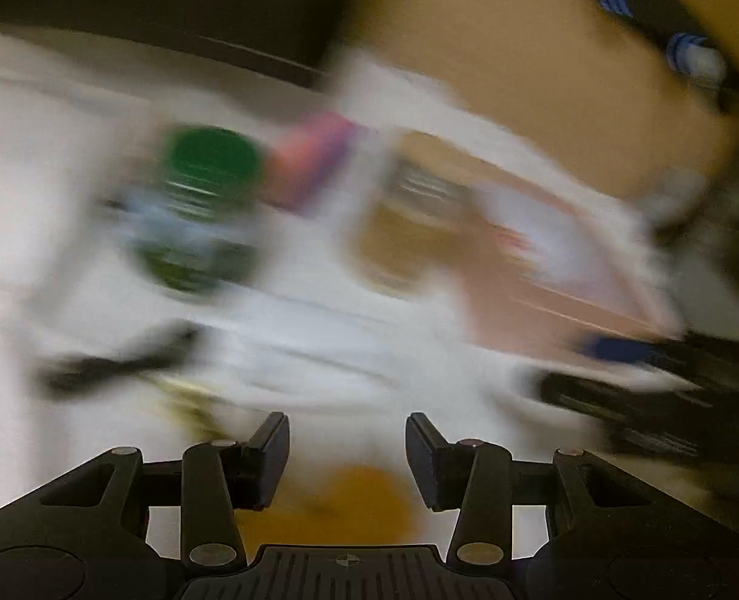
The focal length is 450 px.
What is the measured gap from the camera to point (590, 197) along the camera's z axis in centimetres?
55.8

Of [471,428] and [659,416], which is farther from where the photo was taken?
[471,428]

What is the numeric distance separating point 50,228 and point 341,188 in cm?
25.4

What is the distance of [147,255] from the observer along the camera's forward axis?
204mm

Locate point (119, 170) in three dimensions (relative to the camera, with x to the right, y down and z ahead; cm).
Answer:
(-16.3, -8.7, 25.7)

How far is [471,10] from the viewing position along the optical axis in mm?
410

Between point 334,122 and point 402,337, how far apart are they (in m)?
0.174

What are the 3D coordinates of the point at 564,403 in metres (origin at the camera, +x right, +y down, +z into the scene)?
(0.094, 0.049, 0.198)

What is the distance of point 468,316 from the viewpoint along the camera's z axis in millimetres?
334

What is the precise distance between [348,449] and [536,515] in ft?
0.394

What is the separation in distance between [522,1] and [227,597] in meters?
0.544

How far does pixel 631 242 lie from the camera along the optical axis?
1.838ft

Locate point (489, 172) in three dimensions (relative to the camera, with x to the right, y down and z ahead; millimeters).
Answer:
(123, -130, 438)

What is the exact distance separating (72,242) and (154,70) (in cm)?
21.4

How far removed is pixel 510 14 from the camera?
41.1 cm

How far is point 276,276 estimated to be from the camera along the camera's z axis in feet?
0.941

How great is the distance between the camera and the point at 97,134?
24.5 centimetres

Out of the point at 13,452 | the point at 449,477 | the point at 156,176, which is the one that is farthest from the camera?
the point at 156,176

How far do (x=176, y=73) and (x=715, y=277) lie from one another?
66.8cm

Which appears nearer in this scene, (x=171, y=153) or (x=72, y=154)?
(x=171, y=153)

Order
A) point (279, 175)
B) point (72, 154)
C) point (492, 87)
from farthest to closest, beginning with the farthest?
point (492, 87), point (279, 175), point (72, 154)

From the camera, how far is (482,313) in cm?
32.1

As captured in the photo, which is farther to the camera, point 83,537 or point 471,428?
point 471,428
